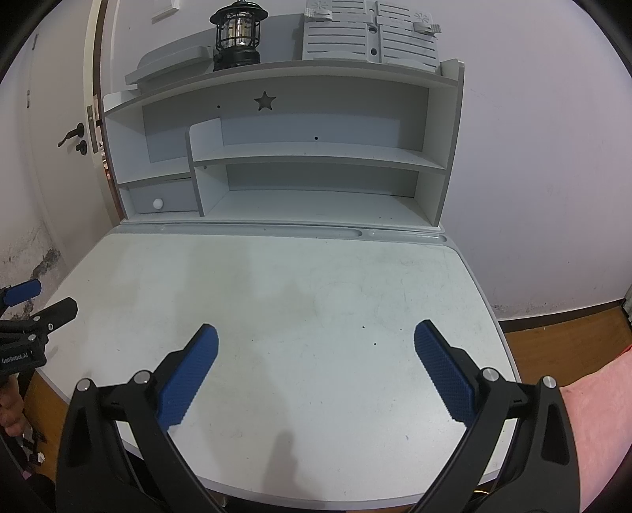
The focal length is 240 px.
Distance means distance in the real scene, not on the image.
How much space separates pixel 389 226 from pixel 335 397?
32.4cm

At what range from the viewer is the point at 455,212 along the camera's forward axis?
0.595 metres

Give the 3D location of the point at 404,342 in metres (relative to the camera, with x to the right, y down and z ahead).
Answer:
(0.095, 0.091, 0.241)

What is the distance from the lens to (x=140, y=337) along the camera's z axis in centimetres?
23.0

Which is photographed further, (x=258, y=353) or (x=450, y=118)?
(x=450, y=118)

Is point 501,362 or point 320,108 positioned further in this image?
point 320,108

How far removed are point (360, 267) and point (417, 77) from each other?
334mm

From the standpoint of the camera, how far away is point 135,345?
220mm

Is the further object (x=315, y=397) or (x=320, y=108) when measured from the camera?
(x=320, y=108)

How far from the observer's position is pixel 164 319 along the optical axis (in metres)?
0.257

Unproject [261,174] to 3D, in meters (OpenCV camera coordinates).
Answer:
(-0.133, -0.203, 0.552)

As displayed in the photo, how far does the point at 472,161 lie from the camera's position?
49.8 cm

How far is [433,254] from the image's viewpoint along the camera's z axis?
0.367 metres

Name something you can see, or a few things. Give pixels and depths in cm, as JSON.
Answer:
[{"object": "shelves", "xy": [316, 157], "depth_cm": 38.5}]

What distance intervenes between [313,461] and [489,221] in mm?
745

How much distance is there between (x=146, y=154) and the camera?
50.9cm

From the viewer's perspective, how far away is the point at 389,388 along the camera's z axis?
200 mm

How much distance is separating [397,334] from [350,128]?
428mm
